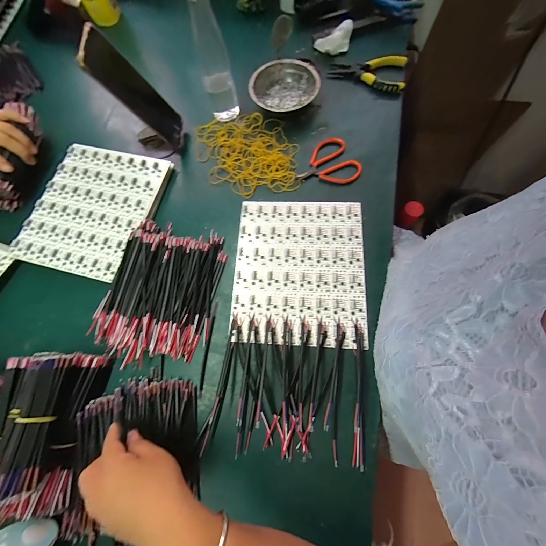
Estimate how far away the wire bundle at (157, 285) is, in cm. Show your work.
Opposite edges: (184, 236), (122, 368)
Physical size ≈ 22.8 cm
Size in pixels = √((184 − 122)² + (368 − 236)²) = 146 px
Focal length ≈ 240 px
Depth = focal length × physical size / size in pixels = 240 × 22.8 / 146 = 37.5 cm
